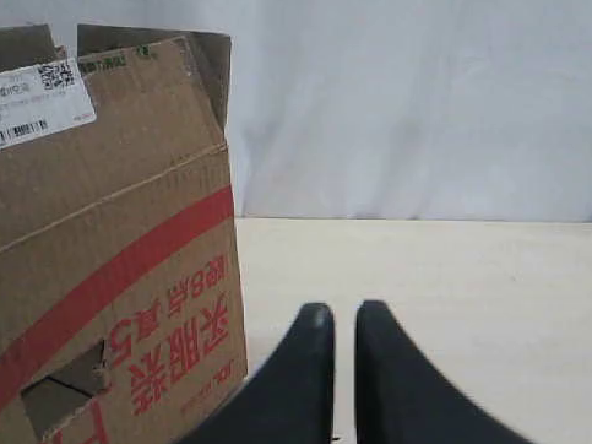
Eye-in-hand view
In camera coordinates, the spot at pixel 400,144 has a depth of 0.656 meters.
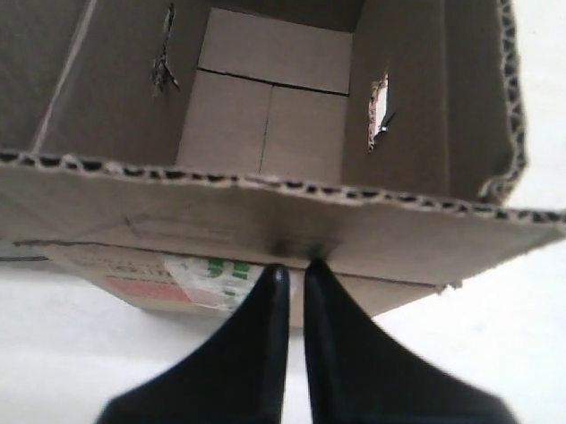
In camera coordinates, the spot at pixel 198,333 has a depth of 0.308 meters.
